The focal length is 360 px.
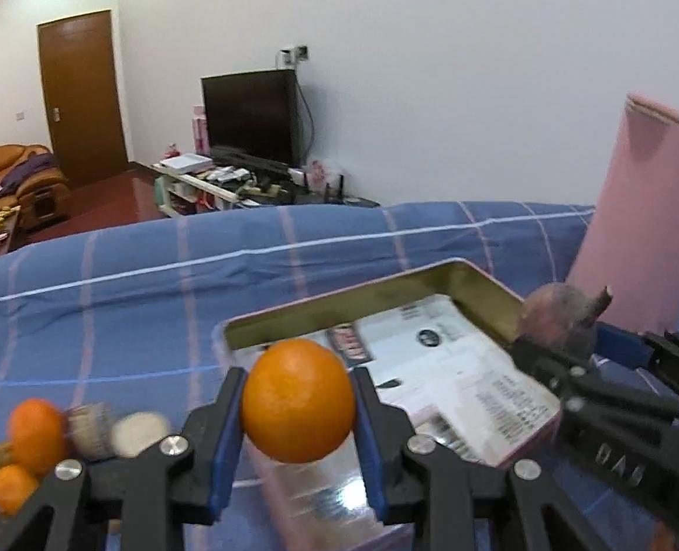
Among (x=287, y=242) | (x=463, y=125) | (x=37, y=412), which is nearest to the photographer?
(x=37, y=412)

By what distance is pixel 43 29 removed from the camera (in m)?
2.130

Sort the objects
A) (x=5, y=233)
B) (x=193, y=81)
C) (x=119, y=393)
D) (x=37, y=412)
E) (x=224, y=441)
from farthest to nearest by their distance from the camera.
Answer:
(x=193, y=81)
(x=5, y=233)
(x=119, y=393)
(x=37, y=412)
(x=224, y=441)

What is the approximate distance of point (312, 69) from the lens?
4.583 ft

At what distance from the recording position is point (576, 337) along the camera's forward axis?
145mm

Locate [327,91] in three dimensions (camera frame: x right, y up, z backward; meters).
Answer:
(-0.033, 0.790, -1.397)

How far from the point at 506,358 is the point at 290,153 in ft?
4.690

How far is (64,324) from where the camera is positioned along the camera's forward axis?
0.231 meters

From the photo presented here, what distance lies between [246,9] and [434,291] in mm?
1978

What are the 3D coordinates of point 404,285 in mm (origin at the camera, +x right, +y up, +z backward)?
(48, -7, -263)

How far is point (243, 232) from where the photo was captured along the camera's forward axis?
11.29 inches

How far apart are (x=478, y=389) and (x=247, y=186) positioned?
4.734 ft

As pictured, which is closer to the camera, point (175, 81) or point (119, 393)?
point (119, 393)

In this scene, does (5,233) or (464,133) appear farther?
(5,233)

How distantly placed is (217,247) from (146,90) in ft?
11.525

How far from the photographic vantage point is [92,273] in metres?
0.248

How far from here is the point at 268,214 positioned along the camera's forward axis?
302 millimetres

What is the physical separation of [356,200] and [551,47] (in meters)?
0.971

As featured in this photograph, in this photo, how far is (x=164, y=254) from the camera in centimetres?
26.6

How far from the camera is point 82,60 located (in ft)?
8.821

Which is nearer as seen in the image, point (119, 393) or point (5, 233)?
point (119, 393)

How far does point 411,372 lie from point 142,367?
19.1 cm

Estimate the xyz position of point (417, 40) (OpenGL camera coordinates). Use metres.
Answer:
(0.295, 0.815, -1.032)
